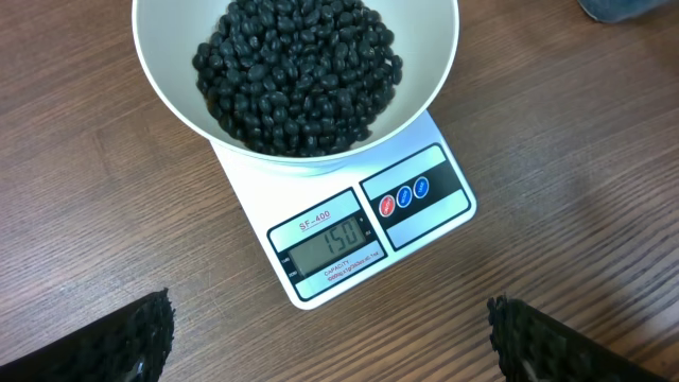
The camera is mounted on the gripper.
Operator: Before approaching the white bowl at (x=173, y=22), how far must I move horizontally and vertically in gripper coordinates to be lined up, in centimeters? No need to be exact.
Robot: left: 10 cm, then up: 7 cm
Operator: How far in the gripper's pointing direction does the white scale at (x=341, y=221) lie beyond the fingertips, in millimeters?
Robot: 138 mm
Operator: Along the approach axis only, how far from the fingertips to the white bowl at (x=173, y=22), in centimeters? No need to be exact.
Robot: 15 cm
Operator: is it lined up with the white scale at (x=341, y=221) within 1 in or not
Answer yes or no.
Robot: no
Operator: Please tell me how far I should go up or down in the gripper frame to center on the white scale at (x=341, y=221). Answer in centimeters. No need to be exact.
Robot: down: 5 cm
